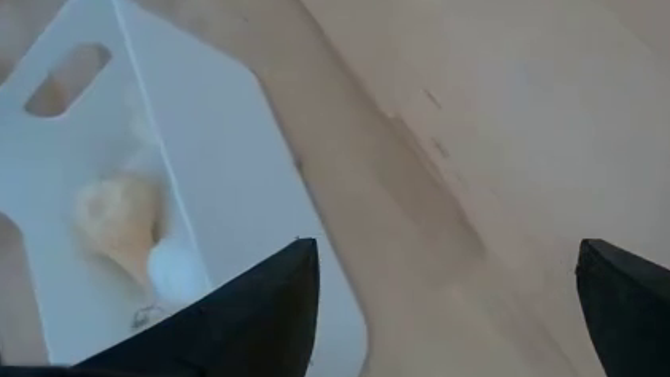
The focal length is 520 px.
depth from camera for the tray at (x=228, y=121) -> roughly 23.0 cm
How far from the camera would you say the spot at (x=196, y=15) is? -> roughly 31.6 cm
Which is closer: the spot at (x=653, y=318), the spot at (x=379, y=248)? -> the spot at (x=653, y=318)
I'm wondering how far the spot at (x=183, y=320) is from the tray at (x=228, y=121). -> roughly 16.6 cm
